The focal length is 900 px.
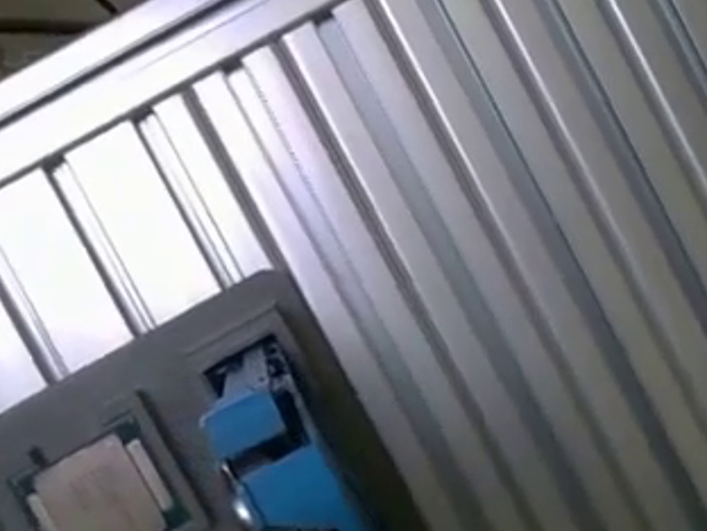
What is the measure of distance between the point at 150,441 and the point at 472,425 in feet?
0.416

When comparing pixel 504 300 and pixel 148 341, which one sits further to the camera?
pixel 504 300

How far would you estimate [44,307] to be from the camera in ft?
1.109

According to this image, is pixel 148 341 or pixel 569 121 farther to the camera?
pixel 569 121

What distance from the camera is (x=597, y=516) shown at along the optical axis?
369 mm

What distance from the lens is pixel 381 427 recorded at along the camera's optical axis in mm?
357

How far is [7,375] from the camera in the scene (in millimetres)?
336

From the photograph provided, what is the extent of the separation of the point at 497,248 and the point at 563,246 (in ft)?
0.087

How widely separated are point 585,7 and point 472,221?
0.094m

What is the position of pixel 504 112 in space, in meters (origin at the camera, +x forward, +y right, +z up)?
(0.363, 0.058, 0.059)

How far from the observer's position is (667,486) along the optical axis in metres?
0.372

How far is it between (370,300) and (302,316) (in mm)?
28

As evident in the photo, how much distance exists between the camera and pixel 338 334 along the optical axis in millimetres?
353

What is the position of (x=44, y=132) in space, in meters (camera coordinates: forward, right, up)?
(0.337, -0.120, 0.052)

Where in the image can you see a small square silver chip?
(100, 500)

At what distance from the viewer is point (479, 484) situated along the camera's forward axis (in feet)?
1.188

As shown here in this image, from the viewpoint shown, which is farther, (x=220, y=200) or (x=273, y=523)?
(x=220, y=200)

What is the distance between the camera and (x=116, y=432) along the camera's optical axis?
1.063 feet
